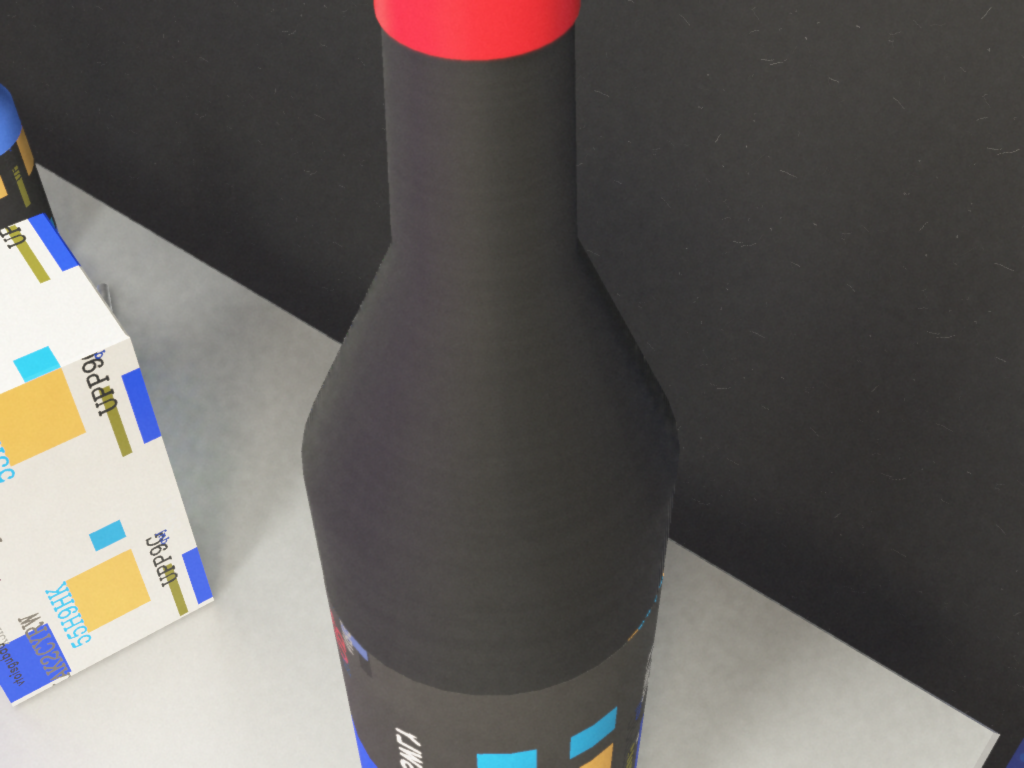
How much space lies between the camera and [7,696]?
0.42 metres

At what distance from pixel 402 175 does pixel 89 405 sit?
0.644 feet

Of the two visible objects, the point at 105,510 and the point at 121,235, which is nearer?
the point at 105,510

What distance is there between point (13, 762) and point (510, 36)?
33.1 centimetres

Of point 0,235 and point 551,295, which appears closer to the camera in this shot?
point 551,295

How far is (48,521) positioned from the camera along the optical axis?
1.251ft

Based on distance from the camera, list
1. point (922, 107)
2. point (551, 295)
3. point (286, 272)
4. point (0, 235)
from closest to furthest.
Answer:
point (551, 295) → point (0, 235) → point (922, 107) → point (286, 272)

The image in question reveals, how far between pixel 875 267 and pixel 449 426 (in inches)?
13.01

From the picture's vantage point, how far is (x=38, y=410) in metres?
0.35

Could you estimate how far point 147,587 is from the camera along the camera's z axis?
1.399ft

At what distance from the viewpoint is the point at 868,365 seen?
542 millimetres

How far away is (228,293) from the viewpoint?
56.0 centimetres

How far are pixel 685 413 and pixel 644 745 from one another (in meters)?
0.25

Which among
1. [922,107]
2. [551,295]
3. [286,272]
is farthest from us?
[286,272]

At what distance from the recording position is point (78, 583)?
40.6 centimetres

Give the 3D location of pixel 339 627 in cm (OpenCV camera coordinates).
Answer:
(-3.7, 5.3, 27.7)

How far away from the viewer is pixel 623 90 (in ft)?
1.76

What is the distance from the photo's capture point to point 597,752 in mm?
295

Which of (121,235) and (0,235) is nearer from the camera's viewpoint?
(0,235)

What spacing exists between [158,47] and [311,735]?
47.4cm

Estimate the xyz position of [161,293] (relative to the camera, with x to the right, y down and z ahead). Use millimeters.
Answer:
(-153, -39, 560)

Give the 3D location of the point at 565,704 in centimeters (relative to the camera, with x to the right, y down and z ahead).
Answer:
(1.1, 6.7, 26.9)

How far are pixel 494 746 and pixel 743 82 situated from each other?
0.31 metres
